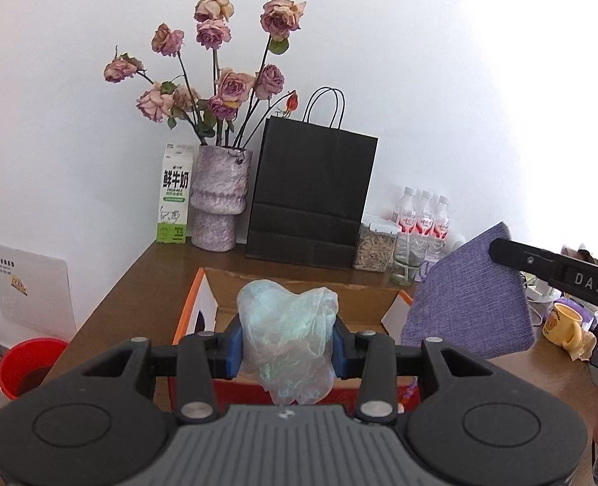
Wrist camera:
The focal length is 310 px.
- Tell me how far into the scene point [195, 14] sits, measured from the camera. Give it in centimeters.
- The depth is 43.3 centimeters.
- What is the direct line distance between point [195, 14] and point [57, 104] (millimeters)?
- Straight line: 544 millimeters.
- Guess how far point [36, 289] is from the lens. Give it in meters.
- Its depth is about 0.773 meters.
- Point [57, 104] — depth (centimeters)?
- Somewhere near 61.8 centimeters.
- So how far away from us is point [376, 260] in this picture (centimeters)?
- The depth is 76.4 centimeters.
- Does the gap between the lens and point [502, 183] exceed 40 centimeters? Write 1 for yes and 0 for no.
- 1
